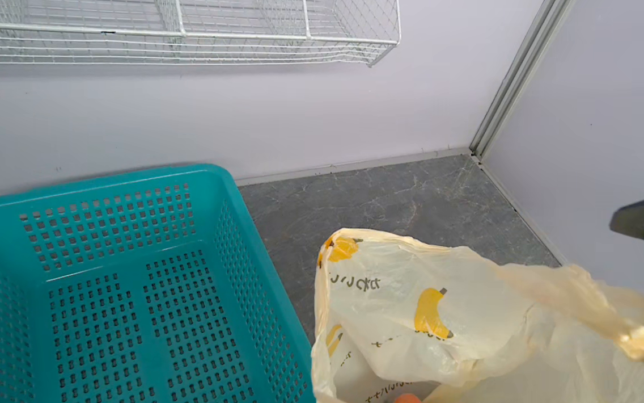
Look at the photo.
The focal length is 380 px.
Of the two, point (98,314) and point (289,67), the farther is point (289,67).
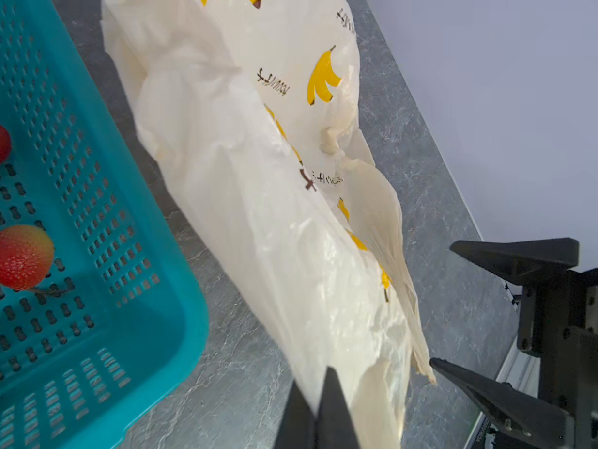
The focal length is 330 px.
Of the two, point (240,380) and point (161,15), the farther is point (240,380).
